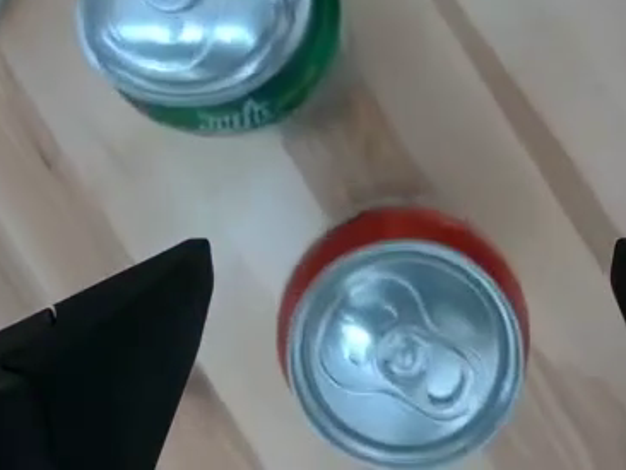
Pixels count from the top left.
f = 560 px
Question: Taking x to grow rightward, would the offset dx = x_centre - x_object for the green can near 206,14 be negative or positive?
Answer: positive

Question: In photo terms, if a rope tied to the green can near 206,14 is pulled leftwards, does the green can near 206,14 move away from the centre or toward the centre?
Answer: away from the centre

